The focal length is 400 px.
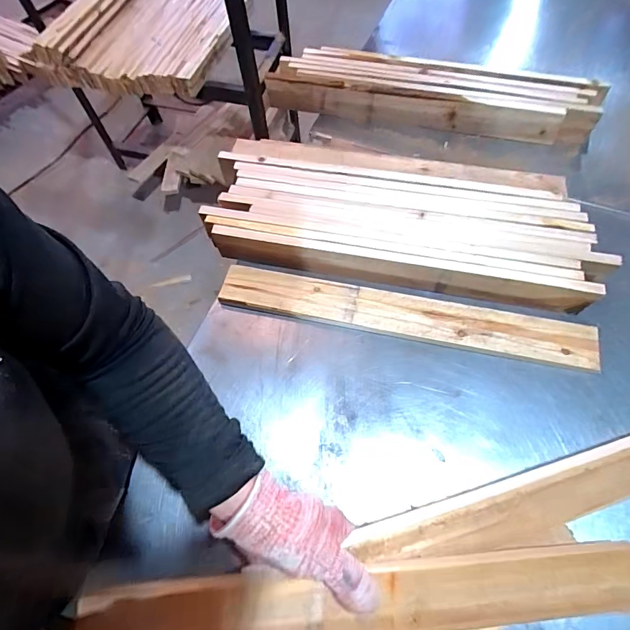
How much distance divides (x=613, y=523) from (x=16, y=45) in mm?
2709

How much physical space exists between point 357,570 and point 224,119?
1792mm

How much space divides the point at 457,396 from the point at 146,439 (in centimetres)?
35.7

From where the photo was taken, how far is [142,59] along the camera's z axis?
4.089 ft

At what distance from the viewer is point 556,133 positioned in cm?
65.8

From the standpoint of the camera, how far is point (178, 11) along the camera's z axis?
4.359ft

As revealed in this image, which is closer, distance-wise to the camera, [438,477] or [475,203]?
[438,477]

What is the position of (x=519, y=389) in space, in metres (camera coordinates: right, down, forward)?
(0.255, 0.092, 0.498)

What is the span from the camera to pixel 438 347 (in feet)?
1.700

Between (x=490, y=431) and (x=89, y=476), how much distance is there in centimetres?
43.9

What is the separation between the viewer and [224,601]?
311 mm

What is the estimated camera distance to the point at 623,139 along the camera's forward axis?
26.44 inches

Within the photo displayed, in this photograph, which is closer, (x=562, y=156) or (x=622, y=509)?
(x=622, y=509)

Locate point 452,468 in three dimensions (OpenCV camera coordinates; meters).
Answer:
(0.156, 0.175, 0.455)

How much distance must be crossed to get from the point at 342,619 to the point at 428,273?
1.245 feet

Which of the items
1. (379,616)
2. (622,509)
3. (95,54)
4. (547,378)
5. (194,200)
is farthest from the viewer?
(194,200)

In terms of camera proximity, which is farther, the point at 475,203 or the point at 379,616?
the point at 475,203

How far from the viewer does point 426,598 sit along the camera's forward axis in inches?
13.38

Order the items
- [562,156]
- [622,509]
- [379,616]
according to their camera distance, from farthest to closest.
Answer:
[562,156] → [622,509] → [379,616]

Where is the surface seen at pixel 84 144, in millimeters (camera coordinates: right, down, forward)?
(-1079, -797, 1871)

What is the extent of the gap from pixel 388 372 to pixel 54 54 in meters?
1.451

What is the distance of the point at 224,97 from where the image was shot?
50.98 inches

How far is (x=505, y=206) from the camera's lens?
545mm
